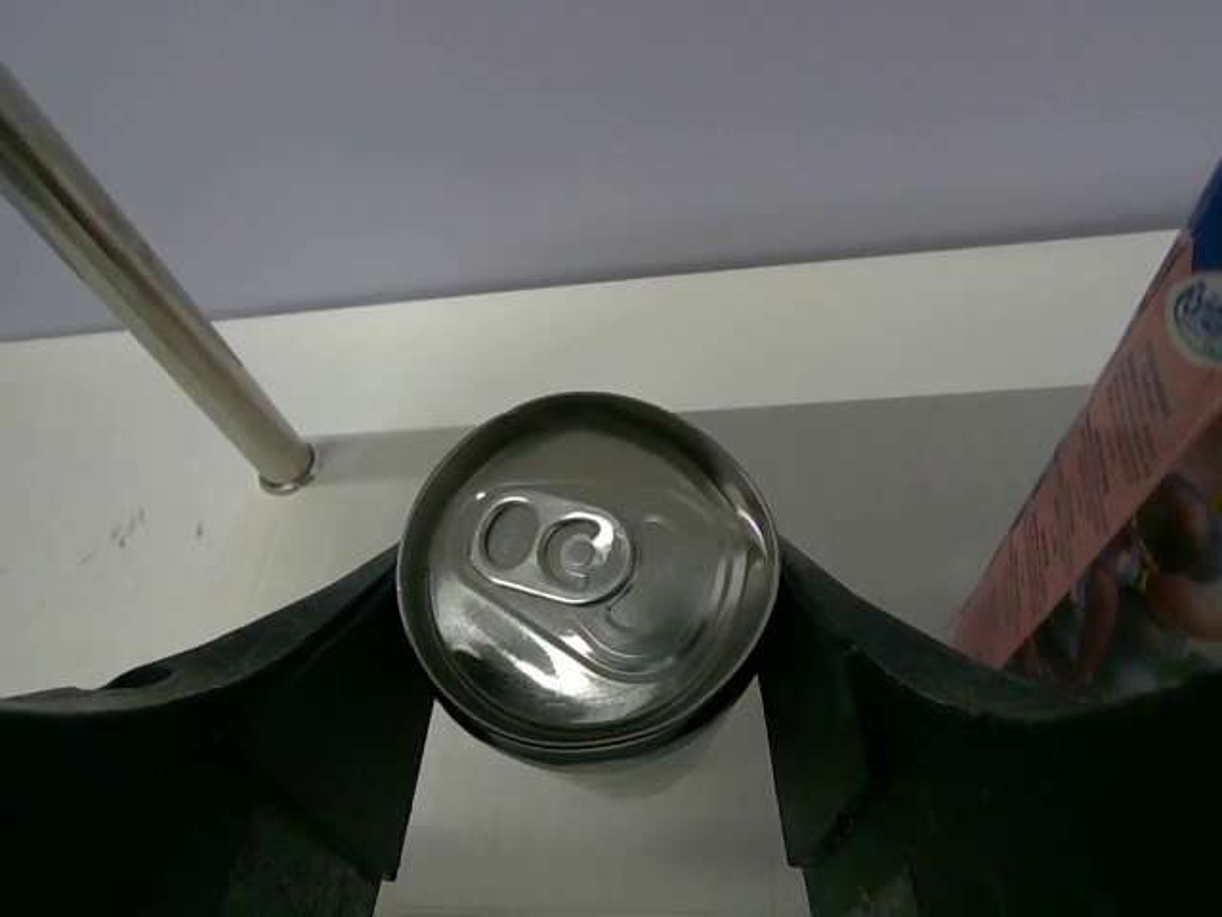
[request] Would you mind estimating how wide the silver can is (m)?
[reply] About 0.054 m across.
